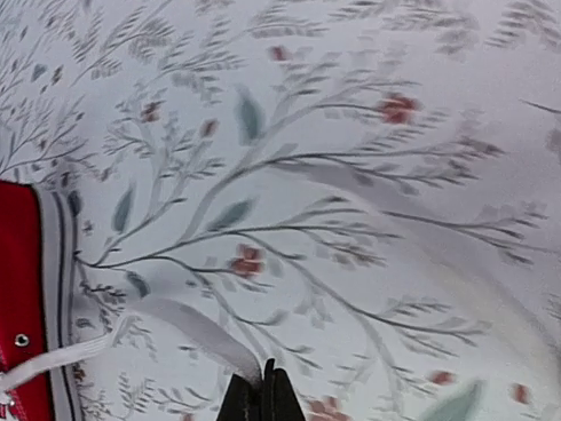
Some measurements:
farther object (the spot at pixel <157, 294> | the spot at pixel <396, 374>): The spot at pixel <157, 294>.
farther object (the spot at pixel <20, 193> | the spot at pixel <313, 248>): The spot at pixel <20, 193>.
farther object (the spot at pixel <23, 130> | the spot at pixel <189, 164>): The spot at pixel <23, 130>.
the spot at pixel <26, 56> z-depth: 319 mm.
